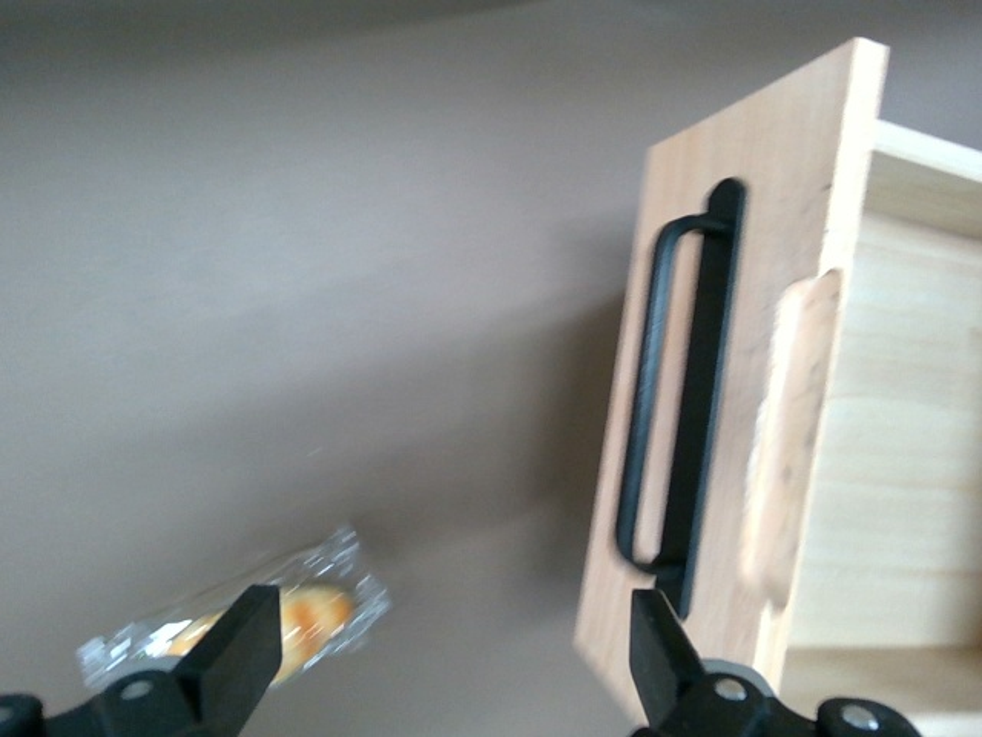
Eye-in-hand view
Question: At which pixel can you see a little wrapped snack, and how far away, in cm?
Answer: (313, 618), 46.0 cm

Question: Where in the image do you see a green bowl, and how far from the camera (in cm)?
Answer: green bowl not visible

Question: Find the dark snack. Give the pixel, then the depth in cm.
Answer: not found

